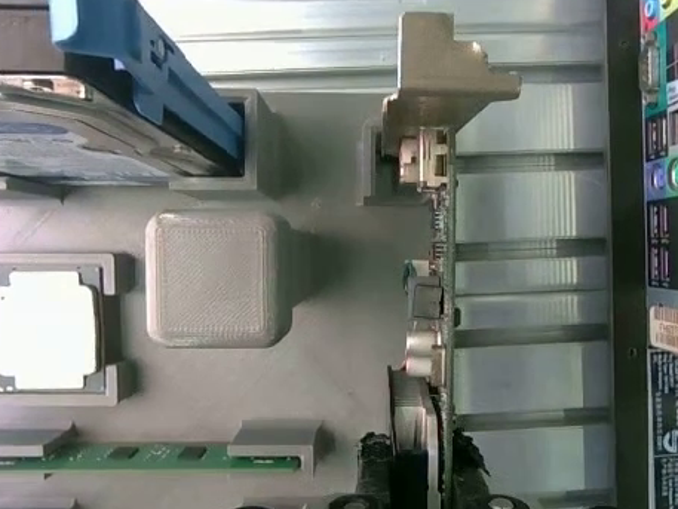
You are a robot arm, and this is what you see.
Q: Locate a silvery bracket with one point.
A: 438,77
Q: How far into the scene is the spot at pixel 307,426, counting from the camera? I need it in inches. Leave out the unit.
A: 10.3
Q: What depth would a depth sensor at the camera report for the spot at pixel 304,0? I need it in inches. Leave out the unit.
A: 10.6
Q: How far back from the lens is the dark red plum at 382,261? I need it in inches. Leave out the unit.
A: not in frame
Q: Give a pixel on the gpu, and its distance along the optical axis in inches.
A: 423,368, 6.0in
Q: Find any holder tray. Give the pixel, then the depth in inches.
A: 321,218, 10.4in
Q: what is distance of the hard drive at 83,129 to the camera
I need it in inches. Leave out the unit.
A: 6.0
